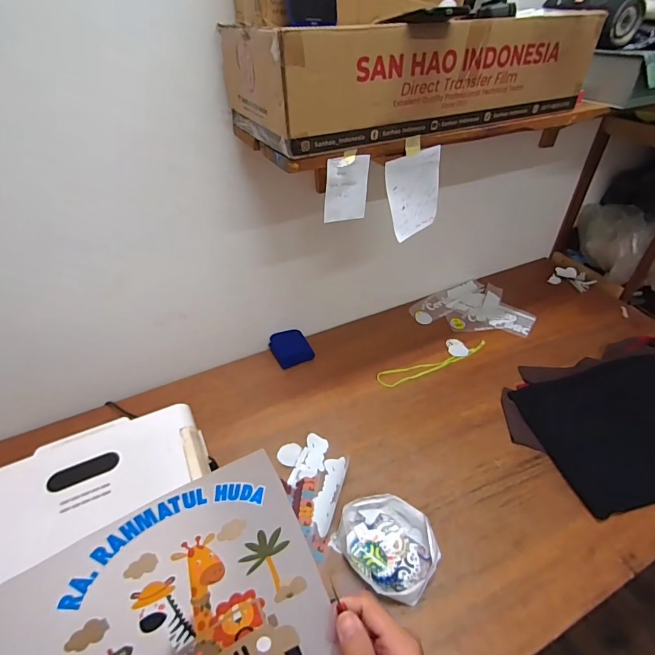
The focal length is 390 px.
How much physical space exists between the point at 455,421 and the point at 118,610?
0.895 meters

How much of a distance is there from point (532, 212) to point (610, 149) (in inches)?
12.05

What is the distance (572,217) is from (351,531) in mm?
1446

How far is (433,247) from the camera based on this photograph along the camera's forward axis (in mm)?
1371

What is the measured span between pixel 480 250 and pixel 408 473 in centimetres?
89.8

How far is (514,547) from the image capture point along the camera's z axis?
2.588ft

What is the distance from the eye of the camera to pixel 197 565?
0.276 metres

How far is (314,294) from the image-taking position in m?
1.250

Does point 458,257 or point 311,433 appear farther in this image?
point 458,257

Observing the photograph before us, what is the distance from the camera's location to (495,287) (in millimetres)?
1453

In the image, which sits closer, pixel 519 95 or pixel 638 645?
pixel 519 95

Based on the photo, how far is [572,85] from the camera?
2.481 feet

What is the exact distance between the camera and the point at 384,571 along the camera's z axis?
2.465 ft

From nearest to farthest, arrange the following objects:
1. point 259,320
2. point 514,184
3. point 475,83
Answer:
point 475,83
point 259,320
point 514,184

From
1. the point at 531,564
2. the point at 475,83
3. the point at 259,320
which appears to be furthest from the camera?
the point at 259,320

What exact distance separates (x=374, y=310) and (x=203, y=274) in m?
0.580

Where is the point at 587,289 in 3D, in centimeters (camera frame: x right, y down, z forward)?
(98.3, -14.3, 148.3)

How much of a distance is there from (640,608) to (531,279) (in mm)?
1227

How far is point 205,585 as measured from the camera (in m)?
0.278

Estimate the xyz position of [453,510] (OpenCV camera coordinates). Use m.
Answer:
(0.272, 0.395, 0.846)

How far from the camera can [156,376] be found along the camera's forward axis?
44.46 inches

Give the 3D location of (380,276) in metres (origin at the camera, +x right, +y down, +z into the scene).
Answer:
(0.177, -0.173, 1.317)

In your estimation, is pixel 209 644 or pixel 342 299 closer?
pixel 209 644
